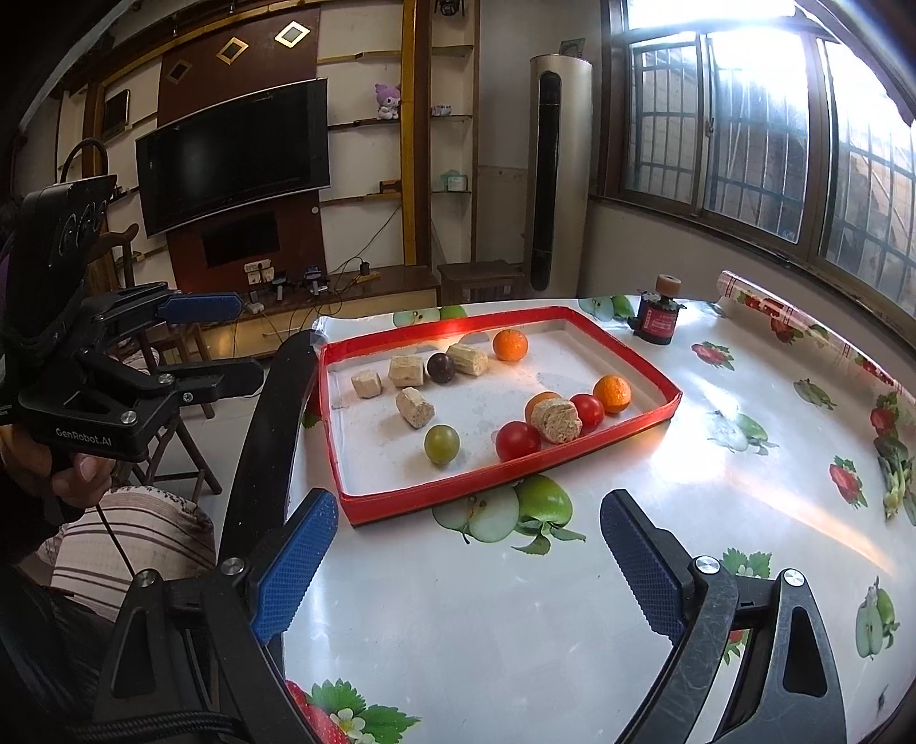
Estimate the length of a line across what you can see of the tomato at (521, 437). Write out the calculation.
Actual size: about 3.1 cm
Edges: (495, 444), (538, 433)
Size in pixels = sqrt((538 - 495)^2 + (444 - 433)^2) = 44 px
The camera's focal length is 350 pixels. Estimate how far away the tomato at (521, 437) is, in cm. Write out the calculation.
Distance = focal length * actual size / size in pixels = 350 * 3.1 / 44 = 24.7 cm
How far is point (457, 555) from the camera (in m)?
0.20
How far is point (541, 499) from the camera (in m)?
0.23
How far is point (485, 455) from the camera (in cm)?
26.1
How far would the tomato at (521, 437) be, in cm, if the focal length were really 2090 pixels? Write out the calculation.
Distance = focal length * actual size / size in pixels = 2090 * 3.1 / 44 = 147.2 cm
